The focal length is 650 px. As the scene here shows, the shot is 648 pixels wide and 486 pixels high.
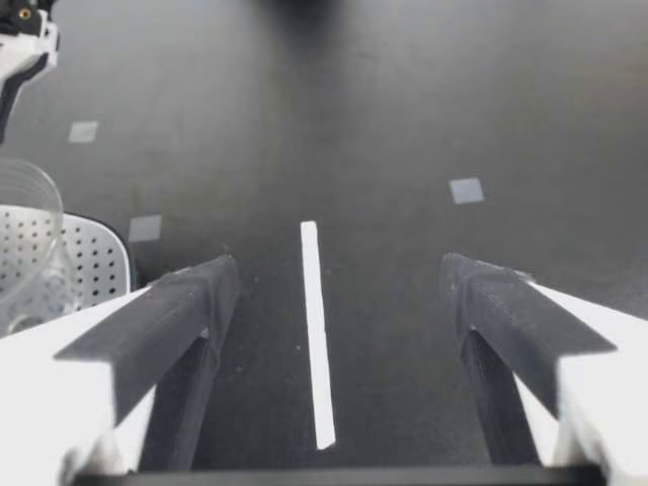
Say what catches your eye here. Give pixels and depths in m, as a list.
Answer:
- cup [25,238]: 0.381 m

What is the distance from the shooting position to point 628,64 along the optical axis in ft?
1.548

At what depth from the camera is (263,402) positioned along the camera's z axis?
0.343 metres

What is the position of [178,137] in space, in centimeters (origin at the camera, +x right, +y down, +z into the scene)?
(-11.7, -7.3, 45.8)

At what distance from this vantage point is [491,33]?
498mm

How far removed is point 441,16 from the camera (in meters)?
0.513

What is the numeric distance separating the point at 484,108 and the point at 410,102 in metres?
0.052

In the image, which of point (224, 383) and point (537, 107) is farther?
point (537, 107)

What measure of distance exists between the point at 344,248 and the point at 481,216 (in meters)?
0.088

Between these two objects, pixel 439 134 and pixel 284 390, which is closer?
pixel 284 390

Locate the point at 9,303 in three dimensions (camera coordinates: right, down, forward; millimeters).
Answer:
(-155, 30, 299)

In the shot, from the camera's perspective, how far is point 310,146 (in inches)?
17.50

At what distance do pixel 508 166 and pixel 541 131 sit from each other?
0.132 ft

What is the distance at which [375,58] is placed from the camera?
491 millimetres

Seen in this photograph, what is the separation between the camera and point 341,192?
1.378ft

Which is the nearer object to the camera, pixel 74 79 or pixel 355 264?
pixel 355 264

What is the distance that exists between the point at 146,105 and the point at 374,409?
0.285 meters

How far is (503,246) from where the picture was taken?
0.390 m
